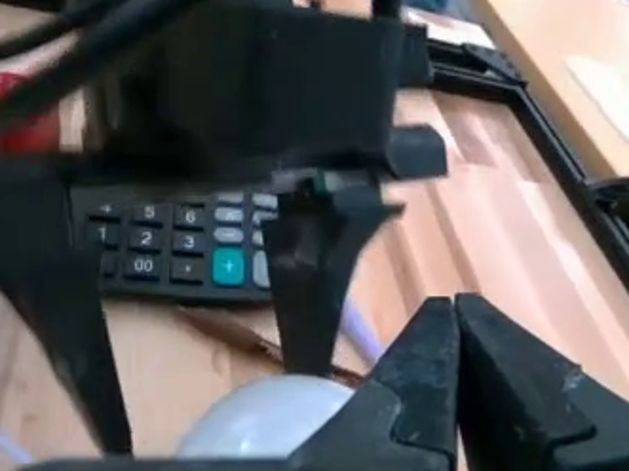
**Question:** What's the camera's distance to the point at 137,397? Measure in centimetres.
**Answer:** 29.5

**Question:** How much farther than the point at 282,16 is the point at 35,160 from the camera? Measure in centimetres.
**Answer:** 4.2

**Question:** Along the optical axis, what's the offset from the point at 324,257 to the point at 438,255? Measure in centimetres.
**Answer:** 21.4

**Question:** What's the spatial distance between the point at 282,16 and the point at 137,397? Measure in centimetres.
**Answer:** 21.7

